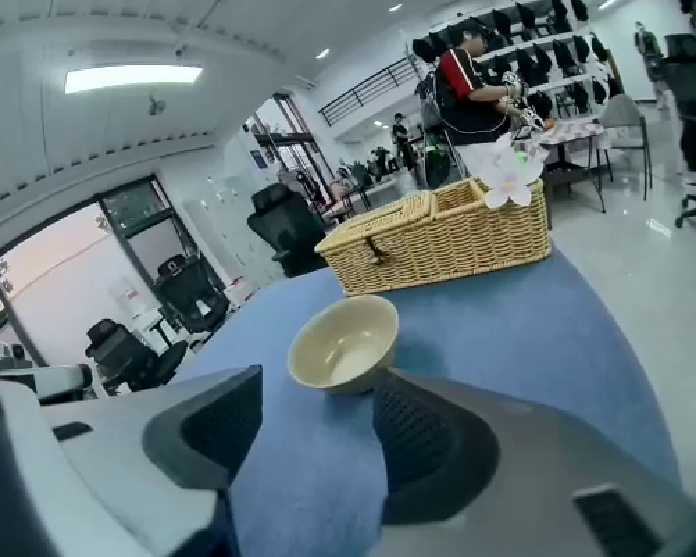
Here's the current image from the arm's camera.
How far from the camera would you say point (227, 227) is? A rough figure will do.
2.62 m, roughly.

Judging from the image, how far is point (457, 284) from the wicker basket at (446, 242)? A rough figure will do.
0.06 m or so.

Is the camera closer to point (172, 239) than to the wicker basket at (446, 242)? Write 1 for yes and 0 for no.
0

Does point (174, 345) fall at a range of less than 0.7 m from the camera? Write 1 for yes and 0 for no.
0

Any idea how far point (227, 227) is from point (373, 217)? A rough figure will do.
Around 2.95 m.

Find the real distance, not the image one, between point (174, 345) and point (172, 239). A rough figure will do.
Straight line: 1.92 m.

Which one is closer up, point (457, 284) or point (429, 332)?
The closer one is point (429, 332).

